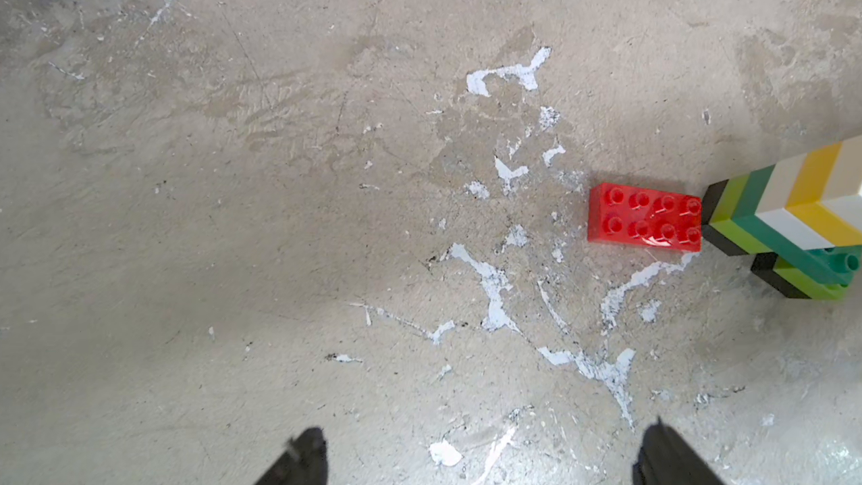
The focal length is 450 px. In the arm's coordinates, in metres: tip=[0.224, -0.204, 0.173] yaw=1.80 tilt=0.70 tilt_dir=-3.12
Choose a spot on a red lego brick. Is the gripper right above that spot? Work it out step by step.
Red lego brick: pixel (640, 217)
Spot straight below the gripper: (442, 360)
Error right in the picture ≈ 0.113 m
Error up in the picture ≈ 0.074 m
Picture right, in the arm's axes = (cos(yaw), sin(yaw)) = (cos(1.80), sin(1.80)) = (-0.227, 0.974)
Picture up, in the arm's axes = (-sin(yaw), cos(yaw)) = (-0.974, -0.227)
Move = error right × picture right + error up × picture up = 0.113 × (-0.227, 0.974) + 0.074 × (-0.974, -0.227) = (-0.098, 0.093) m
Goal = tip + move = (0.224, -0.204) + (-0.098, 0.093) = (0.126, -0.111) m
Distance to move = √((-0.098)² + 0.093²) = 0.135 m
Lined up (within 0.02 m)? 0.135 ≥ 0.02, so no
